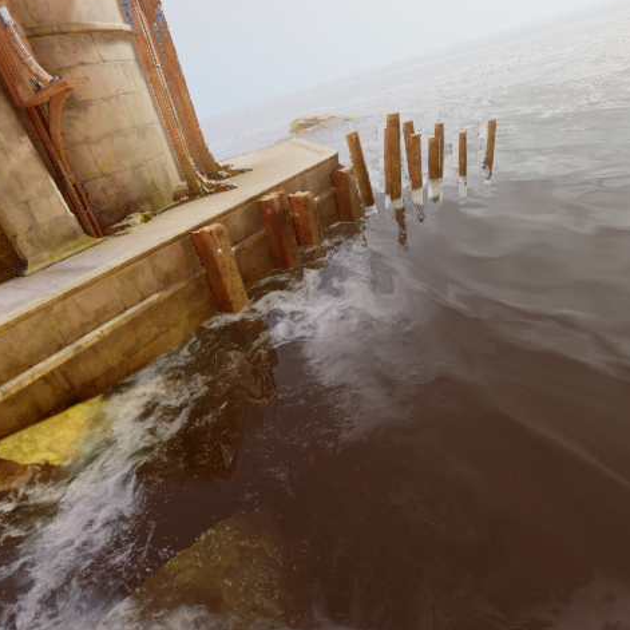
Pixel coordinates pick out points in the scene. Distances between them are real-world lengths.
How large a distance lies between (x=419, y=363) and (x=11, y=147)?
7267mm

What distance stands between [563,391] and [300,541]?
3.70 metres

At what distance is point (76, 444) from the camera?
4939 millimetres

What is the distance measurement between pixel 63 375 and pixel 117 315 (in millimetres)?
1092

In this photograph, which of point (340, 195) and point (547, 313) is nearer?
point (547, 313)

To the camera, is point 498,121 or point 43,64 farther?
point 498,121

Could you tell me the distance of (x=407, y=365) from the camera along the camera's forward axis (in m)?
6.52

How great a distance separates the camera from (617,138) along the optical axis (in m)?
15.0

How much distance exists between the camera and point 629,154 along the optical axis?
1320cm

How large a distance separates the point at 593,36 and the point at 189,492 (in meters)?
78.8

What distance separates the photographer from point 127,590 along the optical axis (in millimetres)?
4100

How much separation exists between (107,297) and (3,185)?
2.82 metres

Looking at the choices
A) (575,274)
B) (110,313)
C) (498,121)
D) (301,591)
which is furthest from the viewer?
(498,121)

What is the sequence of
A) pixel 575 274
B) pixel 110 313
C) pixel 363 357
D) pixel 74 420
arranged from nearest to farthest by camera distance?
1. pixel 74 420
2. pixel 110 313
3. pixel 363 357
4. pixel 575 274

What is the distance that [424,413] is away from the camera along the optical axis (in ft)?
18.2

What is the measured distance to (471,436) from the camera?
5050 millimetres

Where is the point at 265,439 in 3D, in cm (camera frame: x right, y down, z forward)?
(-69, 171, 570)

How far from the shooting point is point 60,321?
5.34 meters

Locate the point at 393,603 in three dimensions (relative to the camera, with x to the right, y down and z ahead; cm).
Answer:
(66, 245, 352)

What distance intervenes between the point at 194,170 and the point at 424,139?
1764 centimetres

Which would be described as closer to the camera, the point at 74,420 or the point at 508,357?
the point at 74,420

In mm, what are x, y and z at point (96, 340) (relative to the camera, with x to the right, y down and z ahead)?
(-2987, 355, 5629)

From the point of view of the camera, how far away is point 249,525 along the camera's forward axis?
14.9 feet
